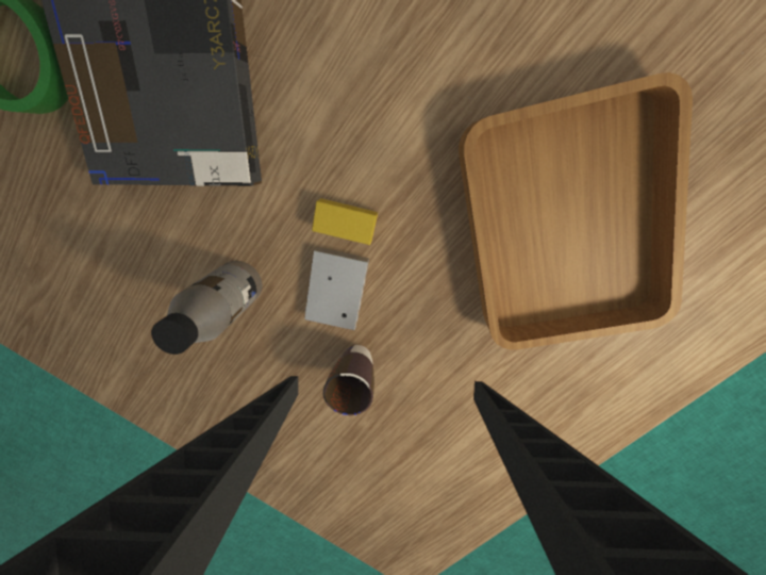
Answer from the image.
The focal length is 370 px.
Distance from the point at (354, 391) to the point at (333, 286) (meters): 0.115 m
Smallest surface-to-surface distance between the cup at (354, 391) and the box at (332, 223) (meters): 0.116 m
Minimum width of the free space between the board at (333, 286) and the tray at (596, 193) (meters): 0.103 m
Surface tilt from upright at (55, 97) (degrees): 0°
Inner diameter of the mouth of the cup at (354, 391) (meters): 0.046 m
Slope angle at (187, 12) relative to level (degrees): 0°
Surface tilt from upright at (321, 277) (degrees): 89°
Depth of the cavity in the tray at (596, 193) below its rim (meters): 0.031 m
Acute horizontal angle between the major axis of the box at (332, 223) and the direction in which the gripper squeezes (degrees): 12°
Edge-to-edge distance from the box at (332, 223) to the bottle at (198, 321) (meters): 0.083 m
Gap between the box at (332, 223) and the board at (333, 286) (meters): 0.019 m
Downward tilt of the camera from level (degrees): 68°
